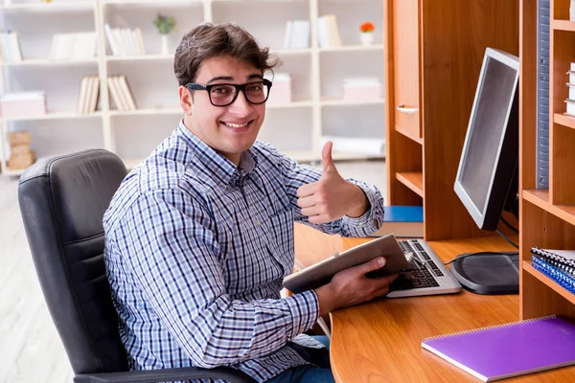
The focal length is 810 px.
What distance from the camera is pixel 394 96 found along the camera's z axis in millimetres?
2756

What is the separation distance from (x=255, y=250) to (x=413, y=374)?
1.64 ft

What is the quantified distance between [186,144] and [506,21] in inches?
39.4

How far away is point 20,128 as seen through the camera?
275 inches

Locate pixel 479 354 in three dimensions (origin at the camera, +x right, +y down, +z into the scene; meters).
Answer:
(0.33, 0.28, 1.38)

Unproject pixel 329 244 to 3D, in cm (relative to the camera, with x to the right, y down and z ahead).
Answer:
(12, 15, 229)

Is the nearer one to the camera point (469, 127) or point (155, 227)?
point (155, 227)

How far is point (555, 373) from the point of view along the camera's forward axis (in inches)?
51.7

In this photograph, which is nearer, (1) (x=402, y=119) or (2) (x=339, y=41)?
(1) (x=402, y=119)

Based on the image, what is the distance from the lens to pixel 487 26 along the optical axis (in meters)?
2.21

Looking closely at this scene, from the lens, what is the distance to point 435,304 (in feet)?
5.62

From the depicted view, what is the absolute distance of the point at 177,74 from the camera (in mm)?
1751

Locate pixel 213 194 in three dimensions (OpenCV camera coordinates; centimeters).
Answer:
(-15, 1, 166)

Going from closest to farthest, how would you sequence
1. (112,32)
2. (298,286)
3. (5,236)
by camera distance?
1. (298,286)
2. (5,236)
3. (112,32)

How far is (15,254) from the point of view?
4.70m

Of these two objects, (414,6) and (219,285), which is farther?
(414,6)

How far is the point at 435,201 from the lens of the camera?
2.26m

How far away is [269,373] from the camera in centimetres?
165

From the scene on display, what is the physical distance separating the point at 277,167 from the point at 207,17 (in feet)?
15.8

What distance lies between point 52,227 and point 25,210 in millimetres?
62

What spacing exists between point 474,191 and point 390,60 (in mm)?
884

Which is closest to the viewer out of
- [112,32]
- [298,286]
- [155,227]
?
[155,227]

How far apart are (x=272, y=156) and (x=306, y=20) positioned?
16.8 feet
